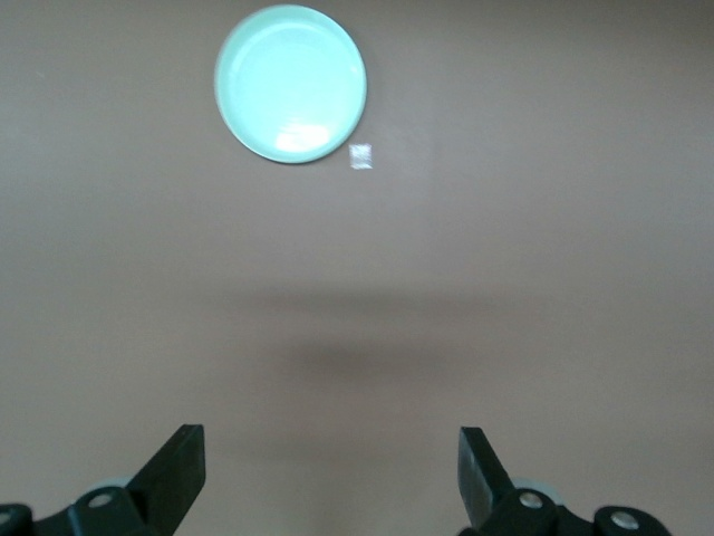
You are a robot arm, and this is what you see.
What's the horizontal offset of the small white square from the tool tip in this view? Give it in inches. 0.4 to the right
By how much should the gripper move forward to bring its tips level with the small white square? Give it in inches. 16.0
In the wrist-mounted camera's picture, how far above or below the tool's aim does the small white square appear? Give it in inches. 7.2 up
